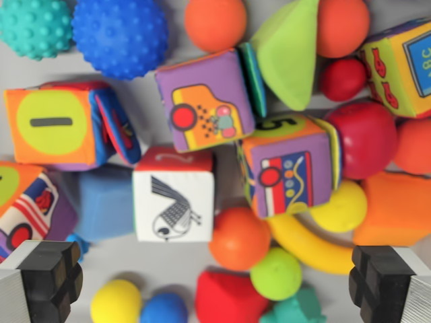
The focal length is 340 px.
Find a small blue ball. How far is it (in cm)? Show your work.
Location: (163, 309)
Edges: (143, 307), (185, 307)
Apparent size = 185 - 143 = 42 px
Actual size ≈ 5.3 cm
Distance = focal length * actual size / apparent size = 340 * 5.3 / 42 = 42.9 cm
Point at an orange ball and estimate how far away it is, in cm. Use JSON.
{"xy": [215, 23], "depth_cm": 30.6}
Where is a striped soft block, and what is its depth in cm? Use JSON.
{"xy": [25, 209], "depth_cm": 29.1}
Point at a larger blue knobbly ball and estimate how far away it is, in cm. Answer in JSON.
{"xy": [120, 35], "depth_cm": 28.7}
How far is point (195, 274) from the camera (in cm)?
45.3
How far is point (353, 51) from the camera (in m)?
0.339
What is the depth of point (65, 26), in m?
0.323
